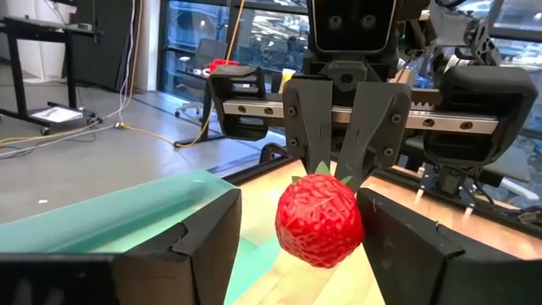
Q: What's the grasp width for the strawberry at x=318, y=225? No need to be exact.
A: 31 millimetres
